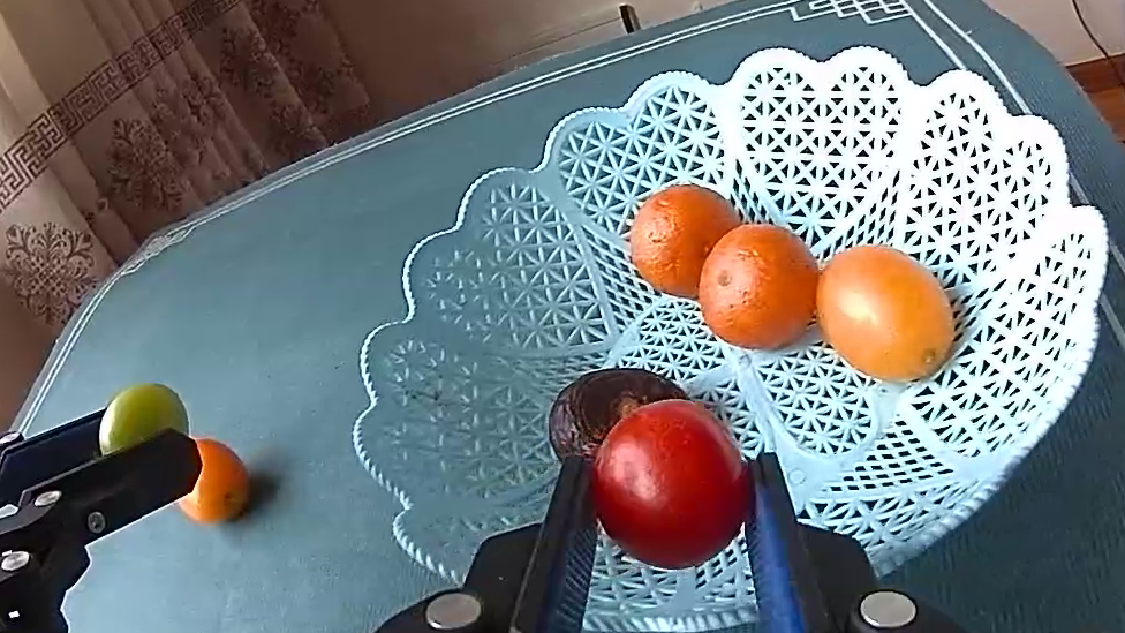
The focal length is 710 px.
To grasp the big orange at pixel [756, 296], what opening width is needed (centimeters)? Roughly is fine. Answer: I'd put it at 4 centimeters.
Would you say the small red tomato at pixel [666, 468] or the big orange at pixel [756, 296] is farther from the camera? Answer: The big orange is further away.
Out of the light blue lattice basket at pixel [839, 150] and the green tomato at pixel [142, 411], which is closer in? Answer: The green tomato is nearer the lens.
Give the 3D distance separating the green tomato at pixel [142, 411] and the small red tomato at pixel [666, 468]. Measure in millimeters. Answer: That's roughly 147 millimeters.
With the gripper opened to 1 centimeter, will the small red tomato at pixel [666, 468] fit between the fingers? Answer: nope
